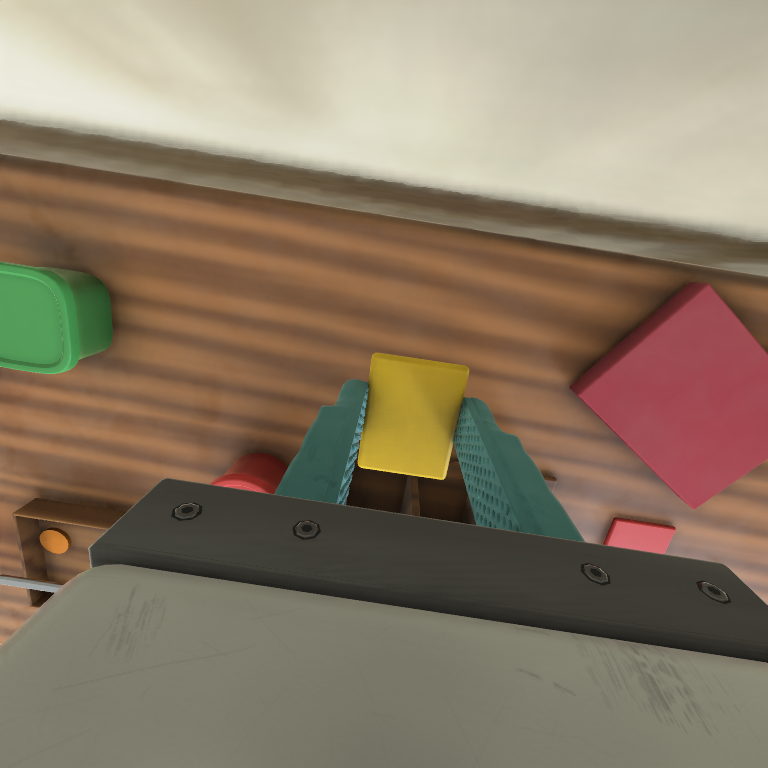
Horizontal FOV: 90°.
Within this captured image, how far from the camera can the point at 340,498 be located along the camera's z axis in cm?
9.8

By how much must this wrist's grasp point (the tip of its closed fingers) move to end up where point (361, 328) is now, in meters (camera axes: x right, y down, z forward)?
(-0.032, -0.060, 0.137)

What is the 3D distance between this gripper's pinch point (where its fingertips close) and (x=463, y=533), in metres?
0.115

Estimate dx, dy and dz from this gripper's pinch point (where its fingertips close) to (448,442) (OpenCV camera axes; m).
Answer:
(0.018, 0.015, -0.001)

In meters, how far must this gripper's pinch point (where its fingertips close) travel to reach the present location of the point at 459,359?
0.155

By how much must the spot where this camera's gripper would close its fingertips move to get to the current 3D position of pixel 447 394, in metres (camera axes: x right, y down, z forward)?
(0.016, -0.009, -0.008)

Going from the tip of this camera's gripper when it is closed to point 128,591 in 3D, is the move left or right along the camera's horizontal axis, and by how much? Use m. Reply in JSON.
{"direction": "left", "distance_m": 0.046}

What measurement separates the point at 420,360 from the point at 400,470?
5.7 centimetres

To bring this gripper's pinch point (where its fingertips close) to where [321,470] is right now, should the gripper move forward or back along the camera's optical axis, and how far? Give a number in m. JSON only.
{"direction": "back", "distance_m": 0.083}

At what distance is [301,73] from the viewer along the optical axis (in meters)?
0.135

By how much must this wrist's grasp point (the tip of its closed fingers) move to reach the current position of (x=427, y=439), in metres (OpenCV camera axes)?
(0.008, 0.013, -0.001)

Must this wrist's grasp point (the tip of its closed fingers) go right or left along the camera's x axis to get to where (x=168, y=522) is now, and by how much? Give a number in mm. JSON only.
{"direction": "left", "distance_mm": 49}

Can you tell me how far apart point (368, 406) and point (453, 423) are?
0.041m

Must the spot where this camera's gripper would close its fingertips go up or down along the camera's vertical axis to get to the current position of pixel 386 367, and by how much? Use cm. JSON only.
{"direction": "up", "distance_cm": 2.1}

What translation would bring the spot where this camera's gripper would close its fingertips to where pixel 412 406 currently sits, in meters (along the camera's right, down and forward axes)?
(0.000, -0.003, -0.006)

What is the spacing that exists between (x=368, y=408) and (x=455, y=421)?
41 mm

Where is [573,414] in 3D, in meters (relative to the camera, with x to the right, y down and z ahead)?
(0.167, 0.027, 0.338)

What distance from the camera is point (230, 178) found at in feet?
1.431

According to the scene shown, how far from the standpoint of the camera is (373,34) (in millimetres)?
104

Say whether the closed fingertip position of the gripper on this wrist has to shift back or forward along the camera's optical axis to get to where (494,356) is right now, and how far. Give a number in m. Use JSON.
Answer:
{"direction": "forward", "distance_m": 0.140}
